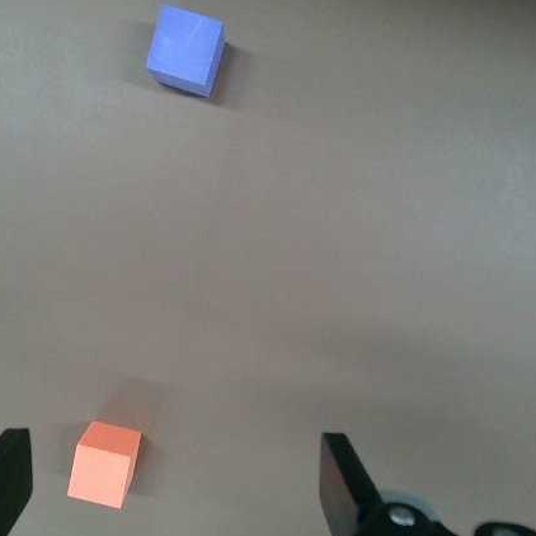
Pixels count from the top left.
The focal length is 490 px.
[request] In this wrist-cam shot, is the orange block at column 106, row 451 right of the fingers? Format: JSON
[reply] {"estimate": false}
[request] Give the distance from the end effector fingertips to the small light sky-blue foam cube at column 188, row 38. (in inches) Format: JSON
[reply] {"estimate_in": 15.7}
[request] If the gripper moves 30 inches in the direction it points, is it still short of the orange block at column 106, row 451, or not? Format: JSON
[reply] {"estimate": false}
